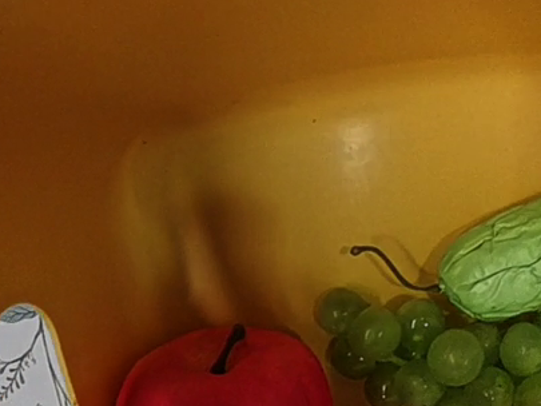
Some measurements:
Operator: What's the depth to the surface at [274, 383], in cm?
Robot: 12.5cm
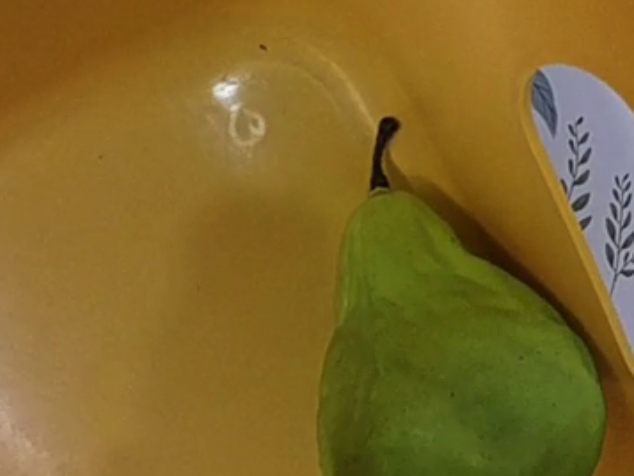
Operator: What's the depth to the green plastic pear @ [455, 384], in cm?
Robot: 11.3cm
